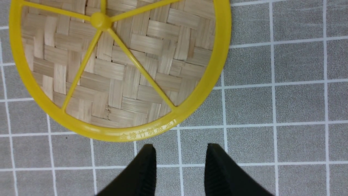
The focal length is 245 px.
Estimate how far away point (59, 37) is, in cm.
23.1
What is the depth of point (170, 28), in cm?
21.7
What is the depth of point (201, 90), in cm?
22.8
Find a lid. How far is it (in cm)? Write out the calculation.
Pixel: (122, 73)
Edge pixels: (18, 70), (221, 70)
Apparent size = 221 − 18 = 203 px
Real size ≈ 20.2 cm
Distance from the camera = focal length × real size / apparent size = 245 × 20.2 / 203 = 24.4 cm
